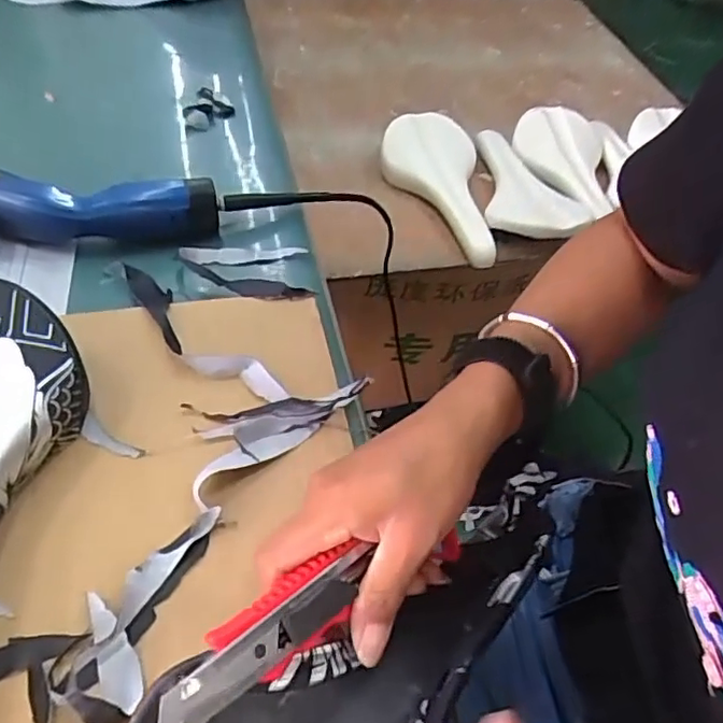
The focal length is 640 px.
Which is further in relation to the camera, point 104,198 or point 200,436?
point 104,198

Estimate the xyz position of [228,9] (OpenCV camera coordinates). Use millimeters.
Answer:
(-182, -483, 872)

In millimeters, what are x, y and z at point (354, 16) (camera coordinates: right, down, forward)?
(-14, -708, 1308)

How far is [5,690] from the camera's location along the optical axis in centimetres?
28.9

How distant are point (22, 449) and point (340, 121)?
840 mm

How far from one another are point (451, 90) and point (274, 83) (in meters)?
0.307

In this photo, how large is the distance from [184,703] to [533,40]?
1347mm

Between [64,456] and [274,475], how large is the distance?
12.1 cm

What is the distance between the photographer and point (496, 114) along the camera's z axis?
1.078 m

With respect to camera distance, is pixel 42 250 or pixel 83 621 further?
pixel 42 250

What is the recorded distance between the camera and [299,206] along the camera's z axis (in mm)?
553

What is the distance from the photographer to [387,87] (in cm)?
112.0

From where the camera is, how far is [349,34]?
124.8 cm

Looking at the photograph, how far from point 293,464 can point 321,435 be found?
27 mm

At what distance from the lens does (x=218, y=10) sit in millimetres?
864

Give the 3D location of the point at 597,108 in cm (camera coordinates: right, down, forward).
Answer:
(42.0, -45.0, 113.1)

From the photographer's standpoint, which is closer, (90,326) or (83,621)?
(83,621)

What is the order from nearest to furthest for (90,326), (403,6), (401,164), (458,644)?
(458,644)
(90,326)
(401,164)
(403,6)

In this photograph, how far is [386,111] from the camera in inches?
42.91

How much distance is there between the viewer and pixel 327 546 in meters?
0.279

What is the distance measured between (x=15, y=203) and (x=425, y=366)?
77.8 cm

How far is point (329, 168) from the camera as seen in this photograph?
0.920 m

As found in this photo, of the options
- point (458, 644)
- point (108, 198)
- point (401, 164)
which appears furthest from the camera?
point (401, 164)
